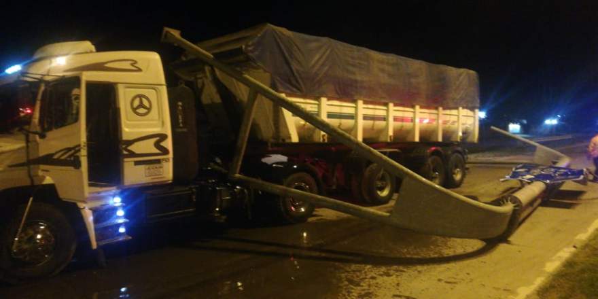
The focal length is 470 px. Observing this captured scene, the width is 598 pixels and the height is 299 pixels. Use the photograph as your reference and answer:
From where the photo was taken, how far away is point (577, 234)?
7465 mm

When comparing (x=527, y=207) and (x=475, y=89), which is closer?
(x=527, y=207)

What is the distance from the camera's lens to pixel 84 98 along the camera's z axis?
5.78 m

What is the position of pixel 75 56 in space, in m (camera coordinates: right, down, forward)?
(-2.93, -1.22, 6.16)

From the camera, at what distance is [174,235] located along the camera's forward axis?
310 inches

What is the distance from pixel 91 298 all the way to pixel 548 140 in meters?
32.2

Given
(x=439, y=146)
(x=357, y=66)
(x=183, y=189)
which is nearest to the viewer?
(x=183, y=189)

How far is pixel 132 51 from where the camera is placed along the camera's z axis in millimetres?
6441

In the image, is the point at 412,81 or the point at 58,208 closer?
the point at 58,208

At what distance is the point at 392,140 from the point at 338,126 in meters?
2.11

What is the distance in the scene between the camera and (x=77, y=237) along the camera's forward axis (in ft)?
19.1

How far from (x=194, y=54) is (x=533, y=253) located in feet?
18.2

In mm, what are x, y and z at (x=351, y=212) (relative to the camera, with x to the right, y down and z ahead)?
(736, 878, 6570)

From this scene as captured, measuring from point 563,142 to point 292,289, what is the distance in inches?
1311

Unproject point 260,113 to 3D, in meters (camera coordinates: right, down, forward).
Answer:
(-0.68, -0.64, 8.27)

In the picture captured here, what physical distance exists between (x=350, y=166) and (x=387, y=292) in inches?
212

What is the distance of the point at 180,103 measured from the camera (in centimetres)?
702

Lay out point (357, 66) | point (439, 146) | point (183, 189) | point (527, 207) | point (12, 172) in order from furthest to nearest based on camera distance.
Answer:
point (439, 146), point (357, 66), point (527, 207), point (183, 189), point (12, 172)

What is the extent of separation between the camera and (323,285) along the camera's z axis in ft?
17.5

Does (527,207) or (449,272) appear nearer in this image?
(449,272)

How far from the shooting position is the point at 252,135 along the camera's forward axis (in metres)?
8.46

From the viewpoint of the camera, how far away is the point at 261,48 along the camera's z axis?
7.96 metres

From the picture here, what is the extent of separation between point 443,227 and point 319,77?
159 inches
